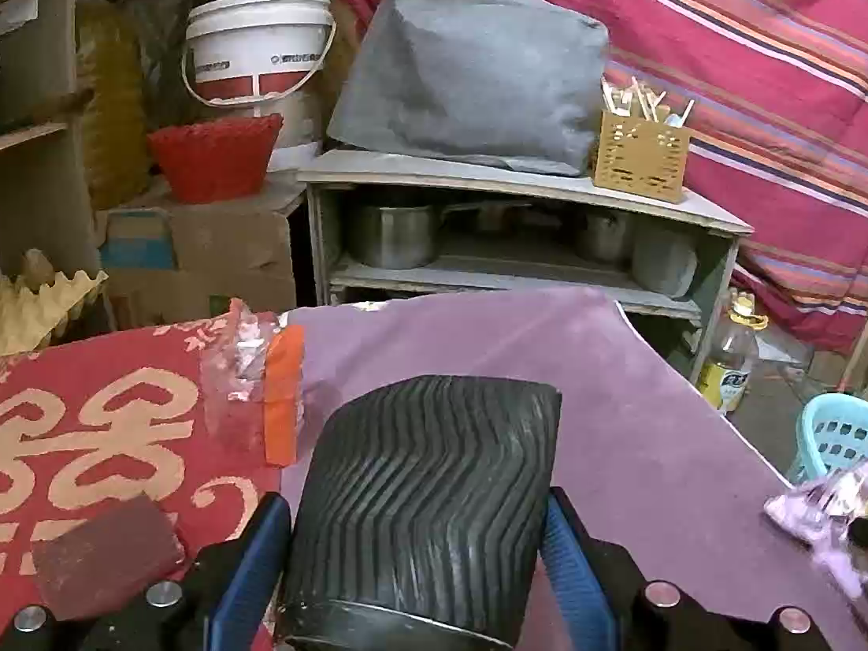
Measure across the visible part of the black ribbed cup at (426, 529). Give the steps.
Actual size ≈ 5.5 cm
Edges: (299, 505), (540, 552)
Size in pixels = √((540 − 299)² + (552 − 505)²) = 246 px
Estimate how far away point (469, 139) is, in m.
0.76
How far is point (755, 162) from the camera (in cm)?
89.3
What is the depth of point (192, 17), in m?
0.68
